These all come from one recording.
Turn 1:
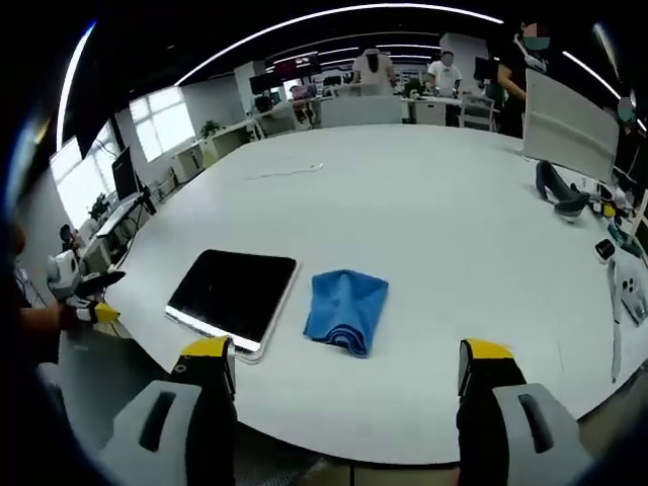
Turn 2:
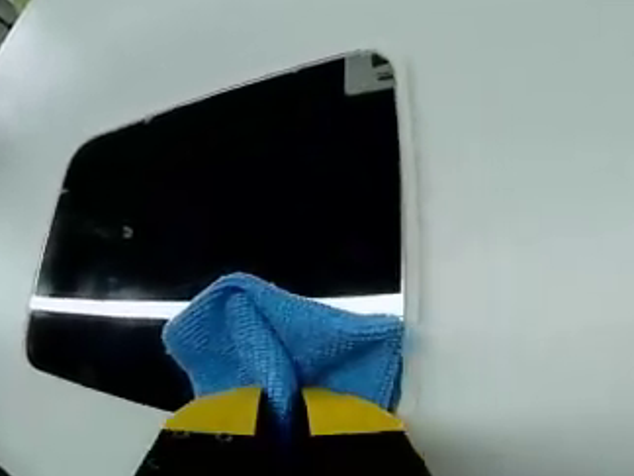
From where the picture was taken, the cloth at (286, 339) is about 0.12 m away.
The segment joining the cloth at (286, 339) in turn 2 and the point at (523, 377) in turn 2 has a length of 0.08 m.
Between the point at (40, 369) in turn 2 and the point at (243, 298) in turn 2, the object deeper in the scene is the point at (40, 369) in turn 2.
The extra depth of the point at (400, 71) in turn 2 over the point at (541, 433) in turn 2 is 0.07 m.
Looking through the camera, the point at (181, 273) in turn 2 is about 0.18 m away.
